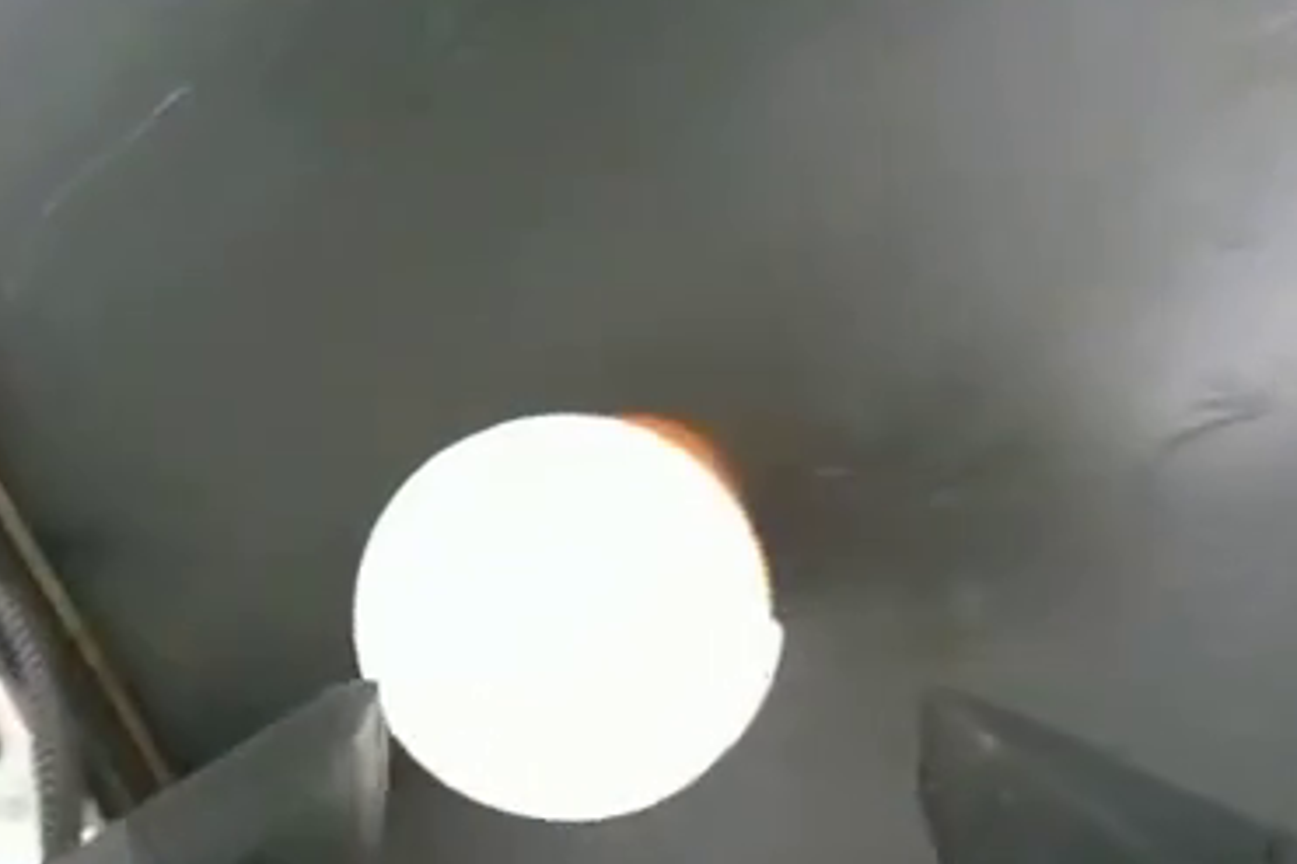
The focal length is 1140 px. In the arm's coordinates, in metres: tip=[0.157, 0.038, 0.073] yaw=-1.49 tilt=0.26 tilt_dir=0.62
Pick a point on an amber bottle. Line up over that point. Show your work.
Amber bottle: at (571, 617)
Going straight down, the gripper lands at: (664, 706)
Offset right in the image ~ -0.009 m
Offset up in the image ~ 0.010 m
Image right, in the arm's axes = (cos(yaw), sin(yaw)) = (cos(-1.49), sin(-1.49)) = (0.081, -0.997)
Image up, in the arm's axes = (-sin(yaw), cos(yaw)) = (0.997, 0.081)
Move = offset right * image right + offset up * image up = -0.009 * (0.081, -0.997) + 0.010 * (0.997, 0.081) = (0.009, 0.010) m
New position = tip + move = (0.157, 0.038) + (0.009, 0.010) = (0.166, 0.048) m
Distance to move = sqrt(0.009**2 + 0.010**2) = 0.013 m
Already lined up (within 0.02 m)? 0.013 < 0.02, so yes
